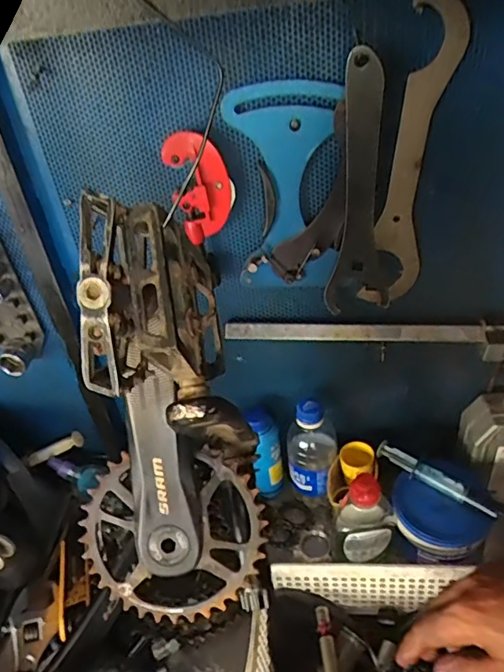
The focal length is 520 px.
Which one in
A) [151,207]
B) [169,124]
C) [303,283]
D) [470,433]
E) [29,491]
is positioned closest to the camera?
[151,207]

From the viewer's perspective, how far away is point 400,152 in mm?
464

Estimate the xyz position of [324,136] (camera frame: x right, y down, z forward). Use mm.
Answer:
(64, -176, 462)

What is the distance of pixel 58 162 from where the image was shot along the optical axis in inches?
19.78

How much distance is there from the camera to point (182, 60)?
0.435 meters

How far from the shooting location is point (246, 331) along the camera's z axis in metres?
0.574

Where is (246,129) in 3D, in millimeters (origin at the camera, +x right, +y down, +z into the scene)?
(-4, -181, 458)

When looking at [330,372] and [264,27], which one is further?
[330,372]

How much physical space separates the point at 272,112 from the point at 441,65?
0.139m

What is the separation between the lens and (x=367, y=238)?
0.499m

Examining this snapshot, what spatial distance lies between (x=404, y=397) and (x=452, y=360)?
0.087m

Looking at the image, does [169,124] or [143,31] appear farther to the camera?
[169,124]

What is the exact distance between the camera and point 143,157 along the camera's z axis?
49.6 cm

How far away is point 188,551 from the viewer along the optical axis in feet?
1.214

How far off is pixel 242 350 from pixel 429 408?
24.4cm

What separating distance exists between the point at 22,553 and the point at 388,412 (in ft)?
1.561

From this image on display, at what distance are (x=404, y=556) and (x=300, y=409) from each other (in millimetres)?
201

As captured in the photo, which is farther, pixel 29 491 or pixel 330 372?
pixel 29 491

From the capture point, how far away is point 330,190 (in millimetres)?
496

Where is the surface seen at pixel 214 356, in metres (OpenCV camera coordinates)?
(-0.024, 0.013, 0.335)

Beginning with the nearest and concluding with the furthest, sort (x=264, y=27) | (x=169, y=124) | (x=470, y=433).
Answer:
(x=264, y=27) → (x=169, y=124) → (x=470, y=433)

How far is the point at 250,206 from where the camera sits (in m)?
0.497

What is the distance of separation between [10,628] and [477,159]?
0.676 metres
